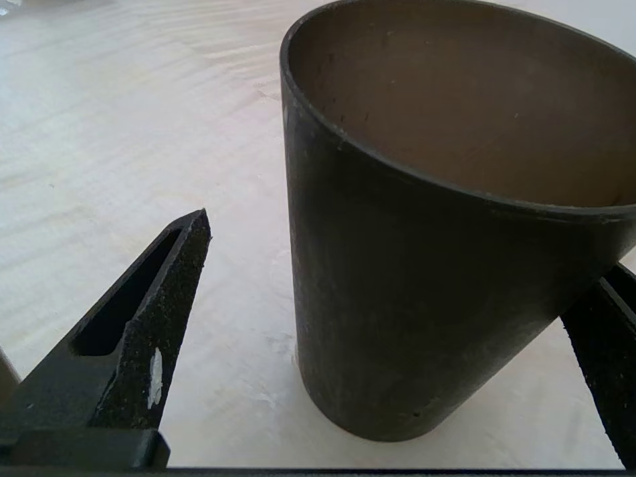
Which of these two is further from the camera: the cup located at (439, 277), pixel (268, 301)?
Pixel (268, 301) is farther.
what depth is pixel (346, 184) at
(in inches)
Depth: 3.4 in.
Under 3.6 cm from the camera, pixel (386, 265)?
Nope.
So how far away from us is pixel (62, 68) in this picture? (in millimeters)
Roughly 357 mm.
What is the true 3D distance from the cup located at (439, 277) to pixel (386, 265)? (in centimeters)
Straight line: 1.1 cm.
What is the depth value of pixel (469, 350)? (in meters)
Roughly 0.098 m.
